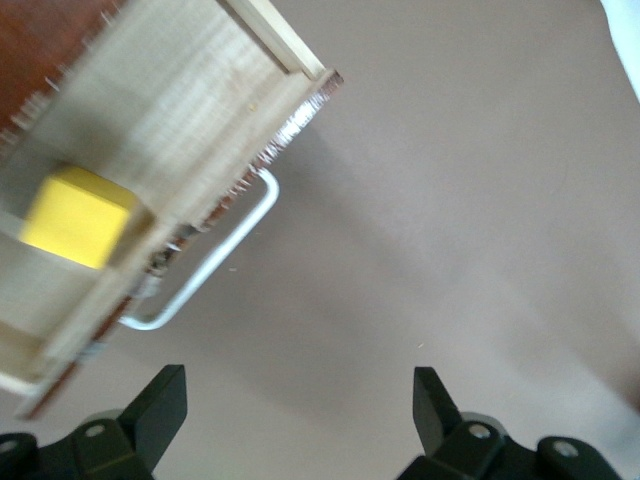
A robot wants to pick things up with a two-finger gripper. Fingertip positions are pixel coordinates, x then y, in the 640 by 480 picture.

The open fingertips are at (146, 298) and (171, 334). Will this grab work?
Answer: Yes

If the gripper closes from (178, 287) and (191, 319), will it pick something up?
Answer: No

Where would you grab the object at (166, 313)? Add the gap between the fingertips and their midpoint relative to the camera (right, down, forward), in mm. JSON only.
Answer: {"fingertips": [[154, 335], [155, 296]], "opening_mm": 52, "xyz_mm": [-198, 85, 454]}

